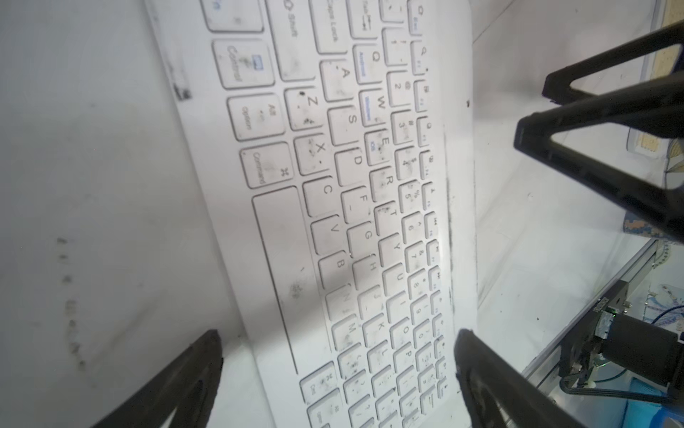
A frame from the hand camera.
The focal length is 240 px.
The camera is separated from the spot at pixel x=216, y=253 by 89 mm.
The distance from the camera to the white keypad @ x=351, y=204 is 113 mm.
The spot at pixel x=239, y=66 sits 84 mm from the camera.
